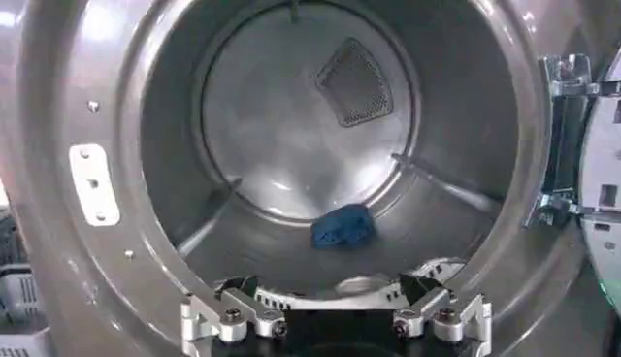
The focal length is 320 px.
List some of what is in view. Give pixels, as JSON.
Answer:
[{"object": "crumpled blue cloth", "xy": [343, 227]}]

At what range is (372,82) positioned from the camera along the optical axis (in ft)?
0.914

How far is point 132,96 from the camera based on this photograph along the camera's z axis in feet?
0.461

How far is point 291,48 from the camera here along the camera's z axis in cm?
28.0
